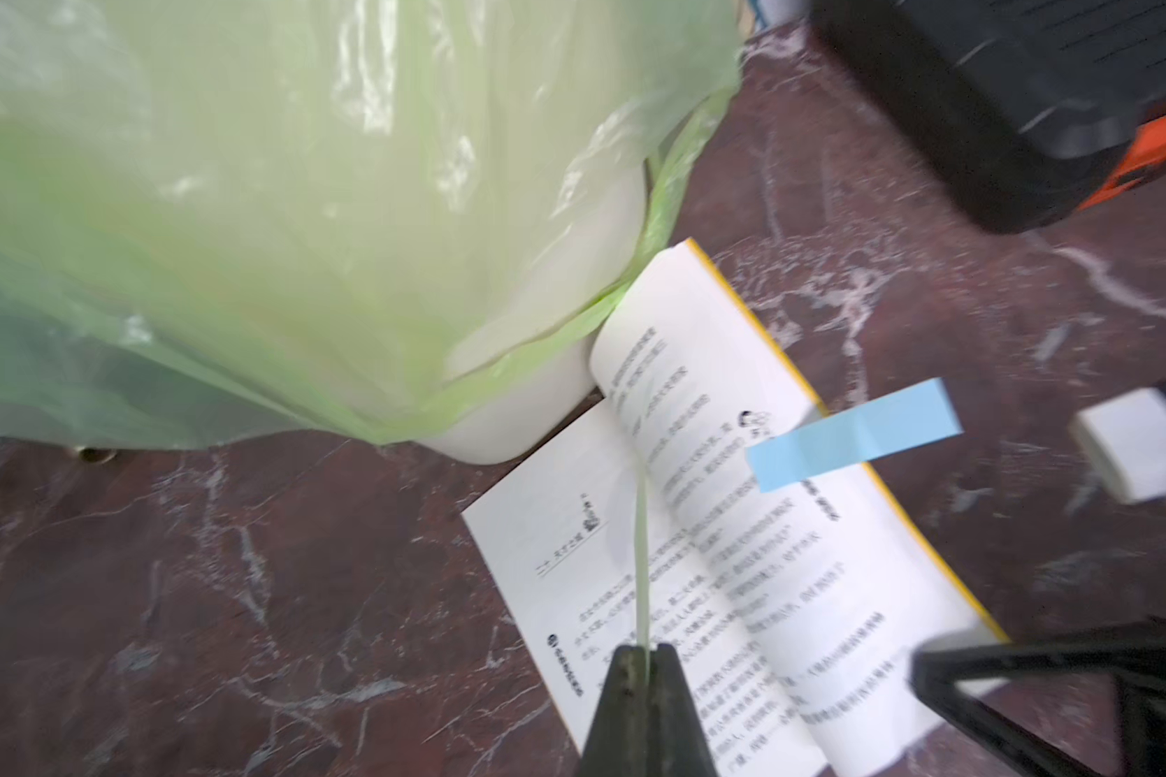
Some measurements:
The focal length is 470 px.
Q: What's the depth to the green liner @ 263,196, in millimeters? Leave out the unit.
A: 100
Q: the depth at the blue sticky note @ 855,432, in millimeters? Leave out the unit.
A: 176
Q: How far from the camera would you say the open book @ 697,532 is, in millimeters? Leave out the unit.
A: 220
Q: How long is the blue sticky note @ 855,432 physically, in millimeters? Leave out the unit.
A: 75
